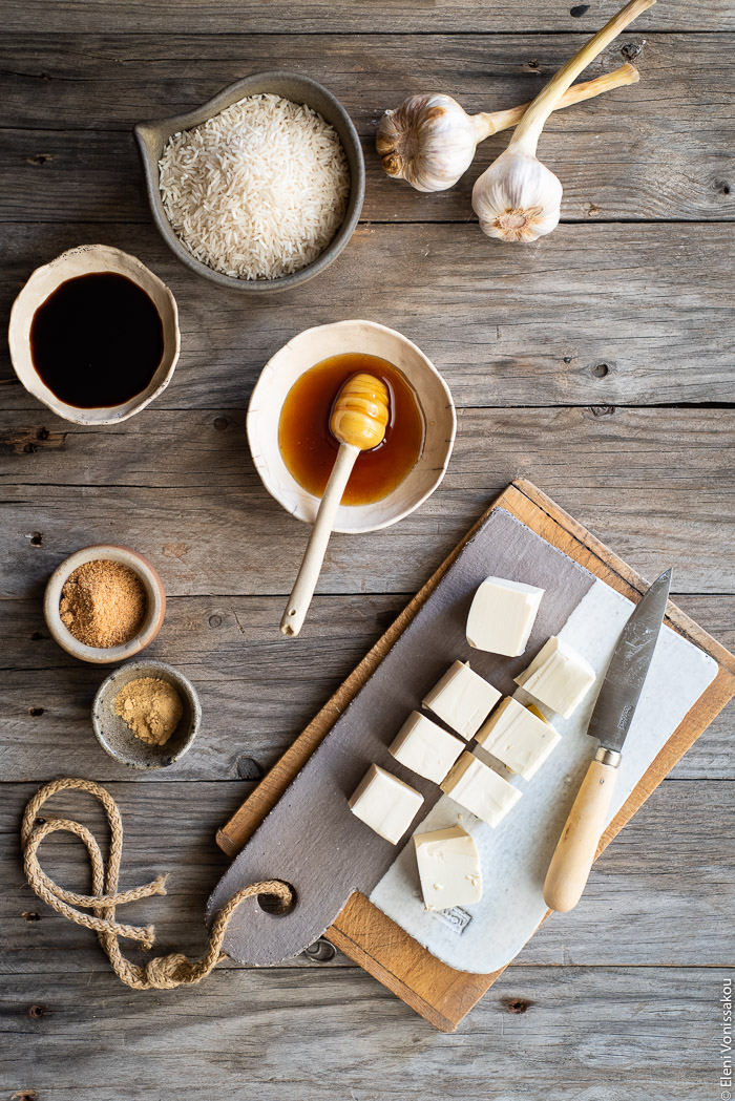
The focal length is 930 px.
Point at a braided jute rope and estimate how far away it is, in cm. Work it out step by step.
Pixel: (113, 897)
Edges: (23, 818), (215, 966)
Size in pixels = sqrt((215 - 23)**2 + (966 - 818)**2) = 242 px
Real size ~ 14.1 cm
Distance from the camera = focal length * real size / size in pixels = 930 * 14.1 / 242 = 54.2 cm
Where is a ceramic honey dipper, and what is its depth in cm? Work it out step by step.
Pixel: (352, 439)
Edges: (288, 634), (372, 375)
Size in pixels = sqrt((372 - 288)**2 + (634 - 375)**2) = 272 px
Real size ~ 14.8 cm
Distance from the camera = focal length * real size / size in pixels = 930 * 14.8 / 272 = 50.6 cm
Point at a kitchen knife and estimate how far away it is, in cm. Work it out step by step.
Pixel: (609, 747)
Edges: (560, 909), (669, 569)
Size in pixels = sqrt((669 - 560)**2 + (909 - 569)**2) = 357 px
Real size ~ 20.4 cm
Distance from the camera = focal length * real size / size in pixels = 930 * 20.4 / 357 = 53.1 cm
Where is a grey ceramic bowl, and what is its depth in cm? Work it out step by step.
Pixel: (219, 103)
Edges: (147, 182), (360, 153)
Size in pixels = sqrt((360 - 147)**2 + (182 - 153)**2) = 215 px
Real size ~ 11.4 cm
Distance from the camera = focal length * real size / size in pixels = 930 * 11.4 / 215 = 49.3 cm
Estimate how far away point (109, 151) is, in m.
0.531
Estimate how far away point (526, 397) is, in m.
0.548
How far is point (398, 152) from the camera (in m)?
0.514
